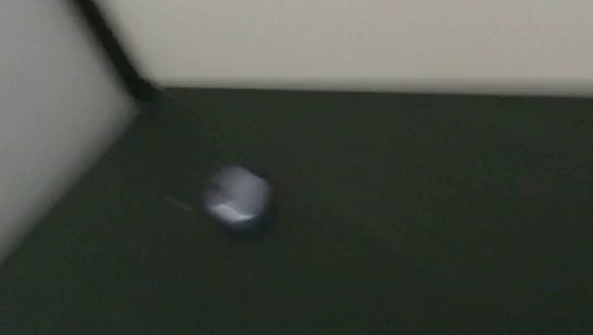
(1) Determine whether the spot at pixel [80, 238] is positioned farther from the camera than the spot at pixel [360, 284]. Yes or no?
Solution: Yes
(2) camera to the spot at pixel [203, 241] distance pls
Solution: The spot at pixel [203, 241] sits about 68.0 centimetres away.
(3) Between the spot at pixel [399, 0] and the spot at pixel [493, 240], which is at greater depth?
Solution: The spot at pixel [399, 0] is further away.
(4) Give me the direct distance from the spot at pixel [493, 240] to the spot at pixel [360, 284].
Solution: Somewhere around 11.2 centimetres.
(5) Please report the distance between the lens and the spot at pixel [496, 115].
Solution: Roughly 66.0 centimetres.
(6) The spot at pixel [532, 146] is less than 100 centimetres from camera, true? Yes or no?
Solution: Yes
